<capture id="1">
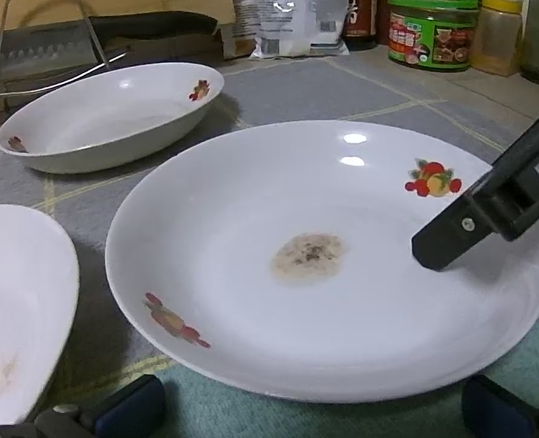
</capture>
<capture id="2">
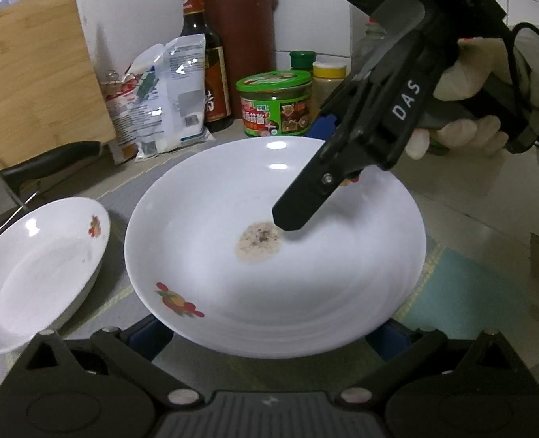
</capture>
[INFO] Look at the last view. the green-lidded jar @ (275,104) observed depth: 13.8 inches
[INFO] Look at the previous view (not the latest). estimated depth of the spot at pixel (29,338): 6.5 inches
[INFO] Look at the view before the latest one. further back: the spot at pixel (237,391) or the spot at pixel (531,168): The spot at pixel (237,391)
